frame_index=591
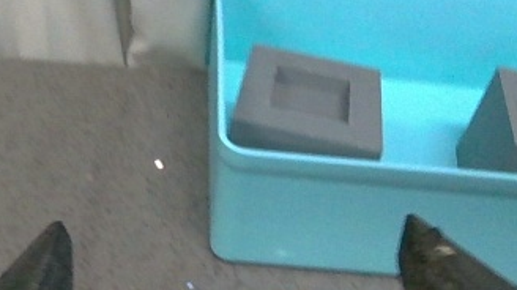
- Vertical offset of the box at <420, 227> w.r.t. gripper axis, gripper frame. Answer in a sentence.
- To line the gripper up with the box at <420, 227> in its own frame, it must move 0.6 cm up.
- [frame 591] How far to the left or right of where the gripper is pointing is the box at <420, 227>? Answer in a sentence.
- The off-center distance of the box at <420, 227> from the gripper centerline is 2.8 cm to the right.
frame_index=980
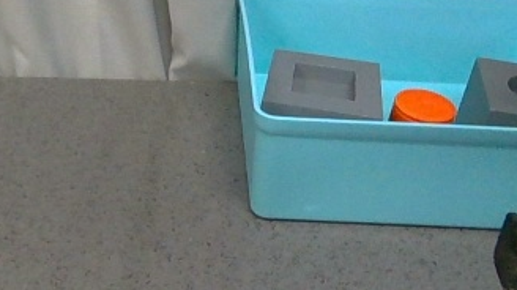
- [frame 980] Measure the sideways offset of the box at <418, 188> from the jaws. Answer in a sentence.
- The left-right offset of the box at <418, 188> with respect to the end effector is 17.5 cm to the right.
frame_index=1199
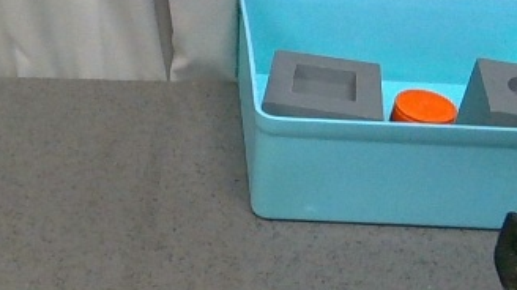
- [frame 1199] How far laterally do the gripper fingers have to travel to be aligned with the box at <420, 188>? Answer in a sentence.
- To line the gripper up with the box at <420, 188>, it needs to move 17.6 cm to the right.
